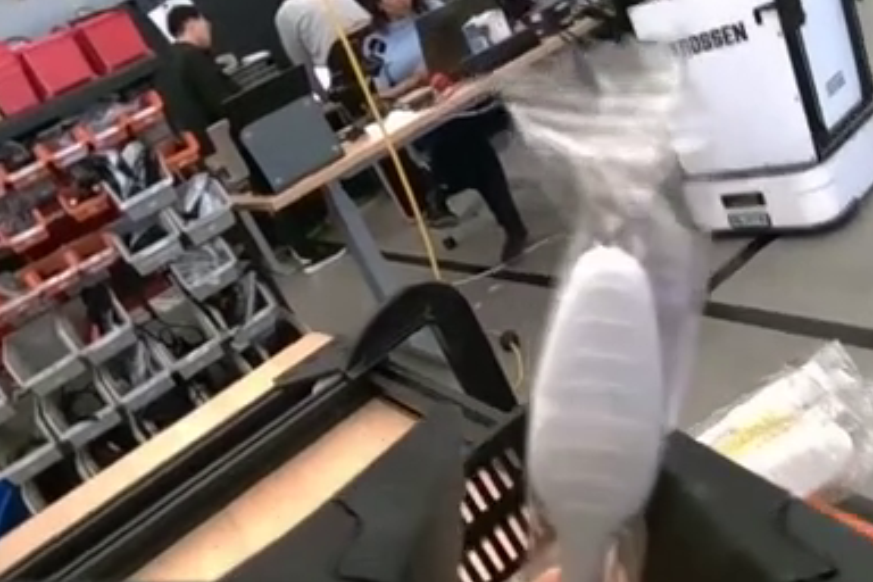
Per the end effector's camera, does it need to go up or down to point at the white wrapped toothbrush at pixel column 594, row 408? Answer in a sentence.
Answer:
In my own camera frame, to point at the white wrapped toothbrush at pixel column 594, row 408 I have to go up.
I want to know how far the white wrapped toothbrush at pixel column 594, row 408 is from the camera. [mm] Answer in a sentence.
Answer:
The distance from the camera to the white wrapped toothbrush at pixel column 594, row 408 is 82 mm.
